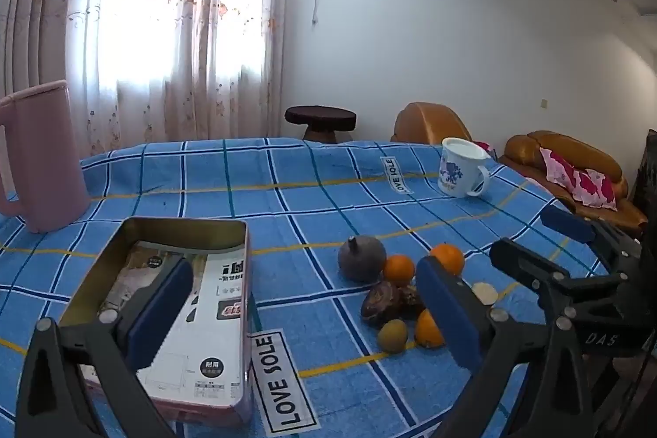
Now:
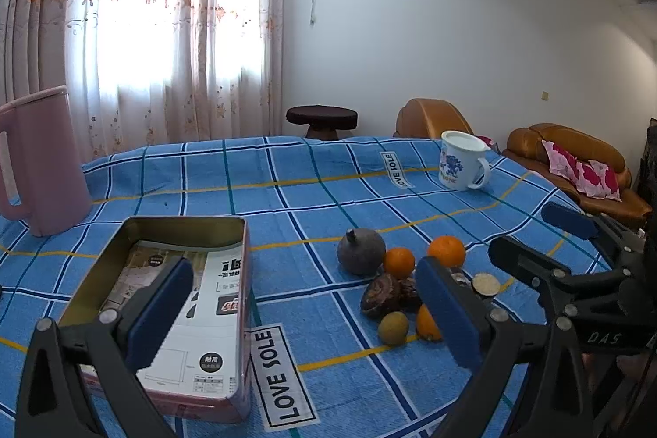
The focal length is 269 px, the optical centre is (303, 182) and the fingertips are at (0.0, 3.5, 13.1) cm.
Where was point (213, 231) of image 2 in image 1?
[213, 233]
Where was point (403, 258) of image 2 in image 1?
[402, 265]
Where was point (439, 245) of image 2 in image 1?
[438, 253]
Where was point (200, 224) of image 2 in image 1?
[200, 226]
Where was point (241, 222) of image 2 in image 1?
[243, 226]
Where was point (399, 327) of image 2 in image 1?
[399, 335]
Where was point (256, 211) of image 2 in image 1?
[256, 214]
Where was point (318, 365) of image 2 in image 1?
[319, 371]
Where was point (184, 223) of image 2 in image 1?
[184, 225]
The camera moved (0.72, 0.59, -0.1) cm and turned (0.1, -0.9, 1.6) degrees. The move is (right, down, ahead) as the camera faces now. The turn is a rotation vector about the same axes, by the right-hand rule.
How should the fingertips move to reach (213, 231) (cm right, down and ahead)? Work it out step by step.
Match in image 1: (213, 233)
Lens distortion: small
Without the rotation = (213, 233) rotated by (-0.1, 0.9, -1.6) degrees = (219, 236)
Parallax in x = 219 - 213 = 6 px, too small to triangulate
Depth ~ 28.3 cm
Right of the camera ~ -9.9 cm
Down from the camera ~ 5.4 cm
From the fingertips = (right, down, depth) - fingertips = (-9.9, 5.4, 28.3) - (0.0, 3.5, 13.1) = (-9.9, 1.9, 15.2) cm
Would closing now pinch that exact spot? no
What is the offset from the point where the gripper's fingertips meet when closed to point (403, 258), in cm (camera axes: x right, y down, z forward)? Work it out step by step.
Match in image 1: (402, 265)
Lens distortion: small
Without the rotation = (402, 265) rotated by (-0.1, 0.9, -1.6) degrees = (409, 263)
Parallax in x = 409 - 403 = 6 px, too small to triangulate
Depth ~ 25.3 cm
Right of the camera ~ 10.2 cm
Down from the camera ~ 7.7 cm
From the fingertips = (right, down, depth) - fingertips = (10.2, 7.7, 25.3) - (0.0, 3.5, 13.1) = (10.2, 4.2, 12.2) cm
Would closing now pinch that exact spot? no
